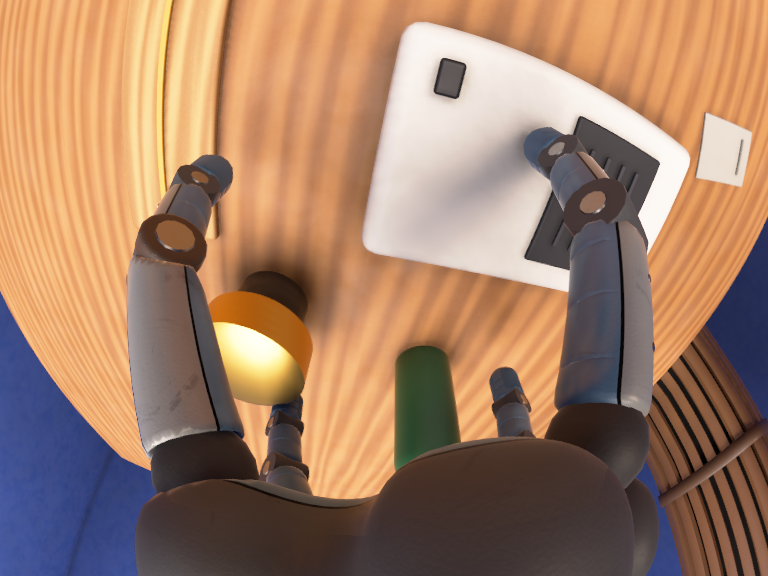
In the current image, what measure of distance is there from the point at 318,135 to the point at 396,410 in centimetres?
19.2

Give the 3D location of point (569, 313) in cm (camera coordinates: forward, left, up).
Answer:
(6.5, -4.3, -0.6)

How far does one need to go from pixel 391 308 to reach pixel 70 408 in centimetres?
180.8

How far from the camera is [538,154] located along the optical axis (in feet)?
0.365

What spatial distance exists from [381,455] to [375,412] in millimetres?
119

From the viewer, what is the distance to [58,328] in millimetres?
282

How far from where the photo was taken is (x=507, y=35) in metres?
0.122

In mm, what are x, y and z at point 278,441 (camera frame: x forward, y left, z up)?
(163, 62, -90)

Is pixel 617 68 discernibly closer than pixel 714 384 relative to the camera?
Yes

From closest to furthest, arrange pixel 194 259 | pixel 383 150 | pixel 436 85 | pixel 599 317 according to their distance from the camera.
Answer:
pixel 599 317 < pixel 194 259 < pixel 436 85 < pixel 383 150

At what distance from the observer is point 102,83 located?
0.125 metres

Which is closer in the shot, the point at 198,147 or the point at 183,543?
the point at 183,543

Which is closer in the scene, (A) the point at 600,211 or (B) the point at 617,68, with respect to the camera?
(A) the point at 600,211

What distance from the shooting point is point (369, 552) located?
0.026m

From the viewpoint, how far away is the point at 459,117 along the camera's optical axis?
5.11 inches

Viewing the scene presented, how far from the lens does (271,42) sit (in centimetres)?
12.8

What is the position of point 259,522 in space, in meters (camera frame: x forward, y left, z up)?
(0.037, 0.019, -0.036)

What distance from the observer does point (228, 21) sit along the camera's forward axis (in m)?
0.117

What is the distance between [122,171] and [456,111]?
0.231m

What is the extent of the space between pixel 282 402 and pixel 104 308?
0.250 metres

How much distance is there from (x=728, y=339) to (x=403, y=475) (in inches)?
76.15

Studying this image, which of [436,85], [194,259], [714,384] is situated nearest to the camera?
[194,259]

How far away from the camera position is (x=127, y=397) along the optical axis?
0.364m
